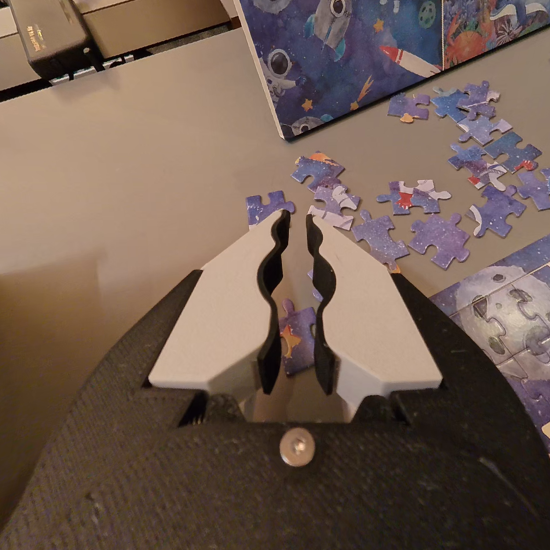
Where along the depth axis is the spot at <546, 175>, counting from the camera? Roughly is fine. 18cm from the camera.
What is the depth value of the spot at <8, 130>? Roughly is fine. About 27cm.
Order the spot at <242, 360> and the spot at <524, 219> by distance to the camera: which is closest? Closer: the spot at <242, 360>
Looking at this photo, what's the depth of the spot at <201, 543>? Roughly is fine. Close to 5cm.
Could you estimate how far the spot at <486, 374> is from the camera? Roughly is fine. Roughly 6cm.
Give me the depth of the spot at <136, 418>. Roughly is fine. Its depth is about 6cm.
